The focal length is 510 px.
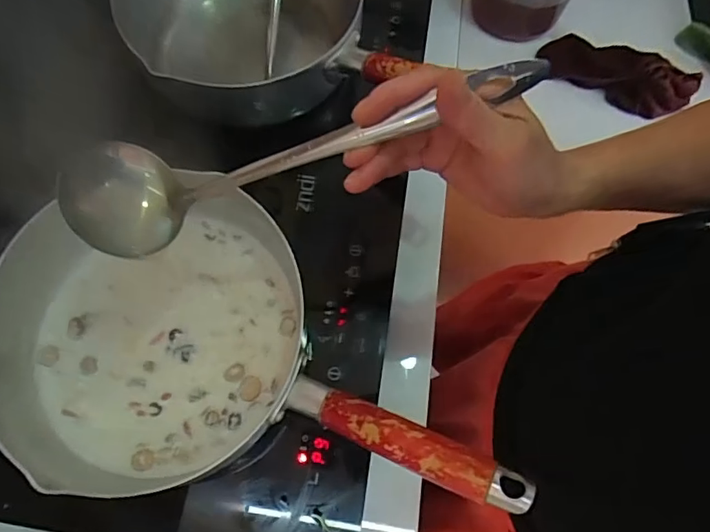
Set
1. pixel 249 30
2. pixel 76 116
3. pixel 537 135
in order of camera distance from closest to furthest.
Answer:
pixel 537 135 → pixel 249 30 → pixel 76 116

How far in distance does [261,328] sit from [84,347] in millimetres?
137

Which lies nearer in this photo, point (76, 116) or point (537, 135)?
point (537, 135)

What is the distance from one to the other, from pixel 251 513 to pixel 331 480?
0.209 feet

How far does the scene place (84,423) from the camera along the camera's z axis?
14.63 inches

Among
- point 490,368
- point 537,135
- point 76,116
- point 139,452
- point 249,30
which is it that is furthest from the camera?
point 76,116

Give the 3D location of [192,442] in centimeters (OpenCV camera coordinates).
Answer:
(-11.9, 13.0, 37.0)

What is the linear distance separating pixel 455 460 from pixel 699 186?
243 mm

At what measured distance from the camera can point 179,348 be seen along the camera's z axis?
39.4 centimetres

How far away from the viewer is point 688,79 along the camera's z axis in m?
0.613

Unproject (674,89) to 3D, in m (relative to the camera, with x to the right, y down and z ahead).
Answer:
(0.378, -0.209, 0.620)

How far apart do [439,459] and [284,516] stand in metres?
0.152

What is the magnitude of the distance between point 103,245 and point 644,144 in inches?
13.26

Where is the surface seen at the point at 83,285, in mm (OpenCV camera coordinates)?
(-224, 16, 412)

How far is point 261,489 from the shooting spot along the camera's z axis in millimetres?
384

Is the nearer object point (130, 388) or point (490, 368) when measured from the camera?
point (130, 388)

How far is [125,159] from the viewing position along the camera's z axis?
0.298 metres

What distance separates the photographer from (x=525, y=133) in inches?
10.74

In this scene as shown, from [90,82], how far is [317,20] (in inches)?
17.14

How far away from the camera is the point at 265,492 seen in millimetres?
384

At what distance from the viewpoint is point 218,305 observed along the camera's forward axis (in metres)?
0.409

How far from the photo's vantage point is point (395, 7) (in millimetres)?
1099

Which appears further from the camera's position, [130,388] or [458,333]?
[458,333]
